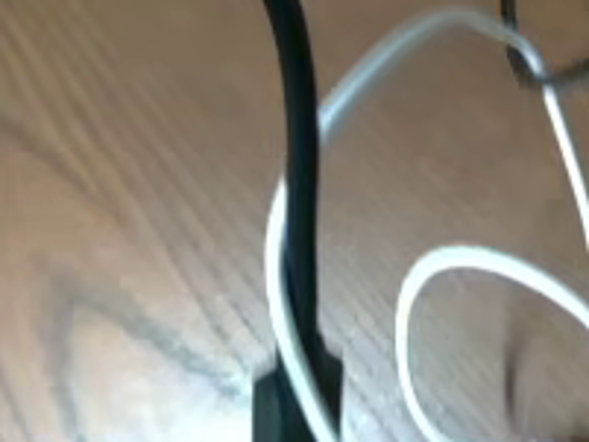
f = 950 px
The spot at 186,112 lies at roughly 378 millimetres from the camera.
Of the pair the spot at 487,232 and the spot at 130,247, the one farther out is the spot at 130,247.
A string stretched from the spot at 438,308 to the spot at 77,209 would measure 153 millimetres.
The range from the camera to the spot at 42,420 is 382 millimetres.
